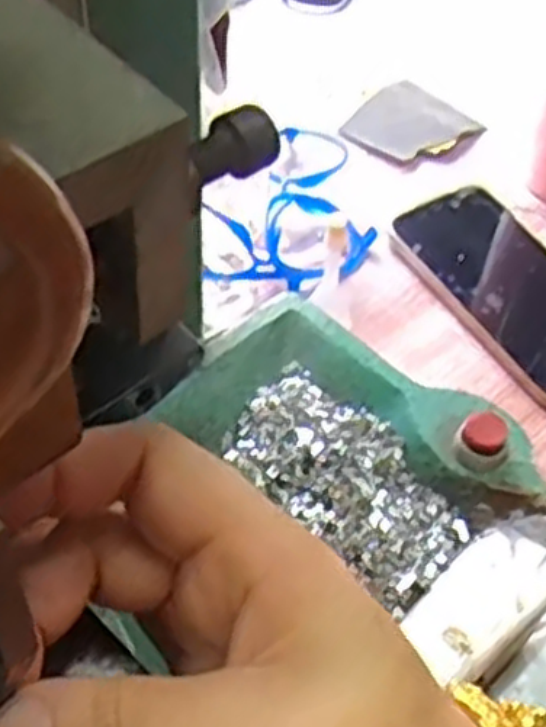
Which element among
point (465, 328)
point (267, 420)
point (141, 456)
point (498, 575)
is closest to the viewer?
point (141, 456)

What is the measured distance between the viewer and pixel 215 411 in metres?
0.443

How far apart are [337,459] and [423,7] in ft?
1.322

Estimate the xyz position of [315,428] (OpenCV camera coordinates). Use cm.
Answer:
(1.9, 3.0, 43.8)

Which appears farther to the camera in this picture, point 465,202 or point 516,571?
point 465,202

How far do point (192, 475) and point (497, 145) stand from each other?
0.497 meters

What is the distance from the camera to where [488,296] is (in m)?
0.578

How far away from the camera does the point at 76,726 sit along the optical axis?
0.199 metres

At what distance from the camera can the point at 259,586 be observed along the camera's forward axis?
0.212 metres

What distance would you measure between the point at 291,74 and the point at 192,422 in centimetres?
43.5

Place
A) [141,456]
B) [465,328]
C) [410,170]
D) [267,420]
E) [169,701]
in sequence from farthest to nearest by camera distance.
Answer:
[410,170] → [465,328] → [267,420] → [141,456] → [169,701]

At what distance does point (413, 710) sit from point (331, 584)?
0.032 meters

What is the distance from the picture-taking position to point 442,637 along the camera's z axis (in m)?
0.368

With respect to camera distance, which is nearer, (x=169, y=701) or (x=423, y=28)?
(x=169, y=701)

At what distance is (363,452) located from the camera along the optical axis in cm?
43.0

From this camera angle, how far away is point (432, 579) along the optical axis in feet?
1.296

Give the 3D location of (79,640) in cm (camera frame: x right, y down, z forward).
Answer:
(-4.8, 6.9, 24.3)

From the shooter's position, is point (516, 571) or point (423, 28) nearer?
point (516, 571)

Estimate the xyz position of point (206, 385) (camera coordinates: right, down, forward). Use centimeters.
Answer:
(-2.9, 1.1, 44.5)

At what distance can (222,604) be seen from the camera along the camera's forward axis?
0.217 m

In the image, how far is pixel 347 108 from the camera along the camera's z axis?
2.251 ft

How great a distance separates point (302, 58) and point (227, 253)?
0.891 feet

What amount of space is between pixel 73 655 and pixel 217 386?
0.711ft
